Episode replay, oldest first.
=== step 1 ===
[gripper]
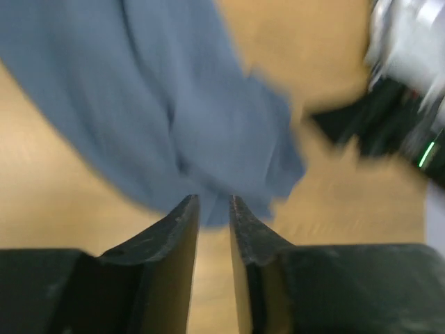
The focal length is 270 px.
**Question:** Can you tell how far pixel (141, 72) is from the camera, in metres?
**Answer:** 0.293 metres

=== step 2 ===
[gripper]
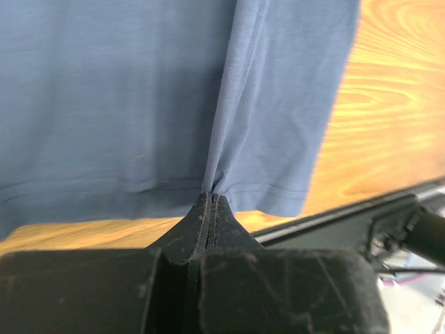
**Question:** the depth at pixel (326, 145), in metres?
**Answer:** 0.249 metres

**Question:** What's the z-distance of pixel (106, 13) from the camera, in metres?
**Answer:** 0.131 metres

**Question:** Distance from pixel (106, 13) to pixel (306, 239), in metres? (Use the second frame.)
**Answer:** 0.251 metres

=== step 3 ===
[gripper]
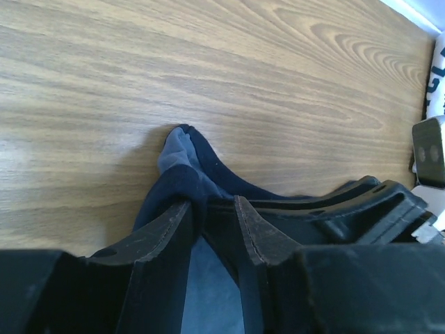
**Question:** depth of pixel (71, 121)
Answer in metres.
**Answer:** 0.154 metres

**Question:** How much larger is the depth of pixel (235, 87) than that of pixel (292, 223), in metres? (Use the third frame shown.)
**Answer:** 0.063 metres

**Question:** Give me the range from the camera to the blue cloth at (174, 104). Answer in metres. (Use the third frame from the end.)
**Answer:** 0.311 metres

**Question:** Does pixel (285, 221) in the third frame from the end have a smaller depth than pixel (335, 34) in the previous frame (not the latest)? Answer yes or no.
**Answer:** no

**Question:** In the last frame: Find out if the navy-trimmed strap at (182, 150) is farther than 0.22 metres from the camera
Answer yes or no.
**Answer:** no

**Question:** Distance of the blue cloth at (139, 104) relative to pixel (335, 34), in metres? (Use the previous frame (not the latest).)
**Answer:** 0.158 metres

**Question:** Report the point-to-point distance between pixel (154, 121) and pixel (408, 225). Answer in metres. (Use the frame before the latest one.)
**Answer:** 0.370 metres

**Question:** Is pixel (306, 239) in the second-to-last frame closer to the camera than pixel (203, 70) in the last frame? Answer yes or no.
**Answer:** no

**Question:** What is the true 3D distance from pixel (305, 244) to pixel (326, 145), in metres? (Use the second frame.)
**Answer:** 0.105 metres

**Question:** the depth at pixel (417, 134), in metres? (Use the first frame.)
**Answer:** 0.264 metres

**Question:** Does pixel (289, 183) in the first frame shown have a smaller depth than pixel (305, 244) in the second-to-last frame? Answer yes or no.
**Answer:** no

